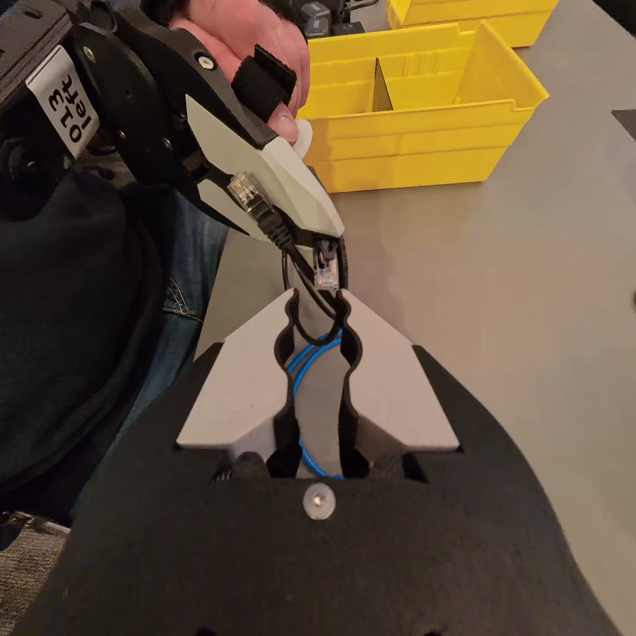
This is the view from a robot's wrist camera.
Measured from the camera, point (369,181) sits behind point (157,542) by 0.314 meters.
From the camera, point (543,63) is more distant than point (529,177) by 0.144 meters.
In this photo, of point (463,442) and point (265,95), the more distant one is point (265,95).
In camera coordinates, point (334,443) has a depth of 0.234 meters.
